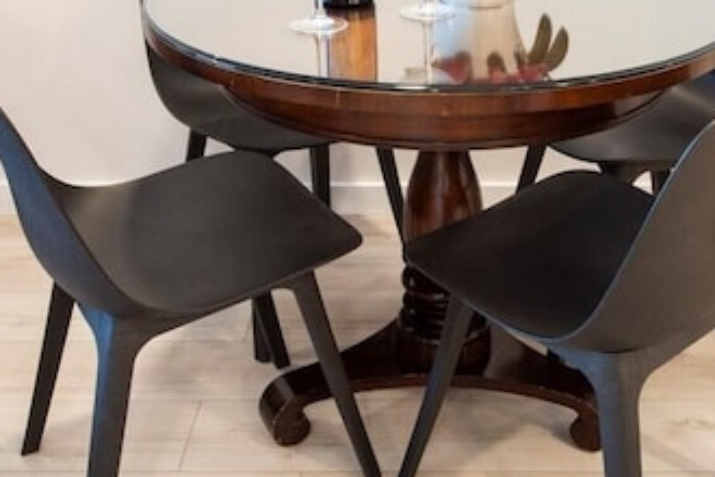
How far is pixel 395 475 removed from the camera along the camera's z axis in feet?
5.45

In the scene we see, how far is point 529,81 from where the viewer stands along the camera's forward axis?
1169 millimetres

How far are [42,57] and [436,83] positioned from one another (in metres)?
1.54

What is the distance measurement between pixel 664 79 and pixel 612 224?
31cm

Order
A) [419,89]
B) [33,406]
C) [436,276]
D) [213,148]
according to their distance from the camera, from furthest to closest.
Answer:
[213,148]
[33,406]
[436,276]
[419,89]

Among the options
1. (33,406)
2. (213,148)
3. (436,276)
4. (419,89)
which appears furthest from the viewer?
(213,148)

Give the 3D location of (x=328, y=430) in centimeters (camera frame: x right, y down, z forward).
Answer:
(-5, 35, 178)

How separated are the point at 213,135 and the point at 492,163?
33.8 inches

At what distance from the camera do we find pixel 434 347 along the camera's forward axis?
5.93 feet

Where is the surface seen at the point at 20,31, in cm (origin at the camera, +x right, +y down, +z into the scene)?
(-81, -50, 239)

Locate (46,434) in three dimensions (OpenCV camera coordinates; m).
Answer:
(-0.56, 0.35, 1.80)

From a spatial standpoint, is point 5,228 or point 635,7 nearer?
point 635,7

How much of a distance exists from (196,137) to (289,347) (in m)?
0.49

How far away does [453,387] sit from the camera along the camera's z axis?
68.7 inches

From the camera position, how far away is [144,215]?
1538 millimetres

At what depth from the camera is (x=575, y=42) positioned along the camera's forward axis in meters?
1.30

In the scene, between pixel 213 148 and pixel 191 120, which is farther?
pixel 213 148

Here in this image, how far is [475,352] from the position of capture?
1810 millimetres

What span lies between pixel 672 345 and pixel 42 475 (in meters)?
1.09

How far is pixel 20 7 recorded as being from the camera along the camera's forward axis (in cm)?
236

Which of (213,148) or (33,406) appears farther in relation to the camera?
(213,148)

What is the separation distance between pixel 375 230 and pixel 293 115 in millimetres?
1153

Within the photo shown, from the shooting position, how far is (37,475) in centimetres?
171
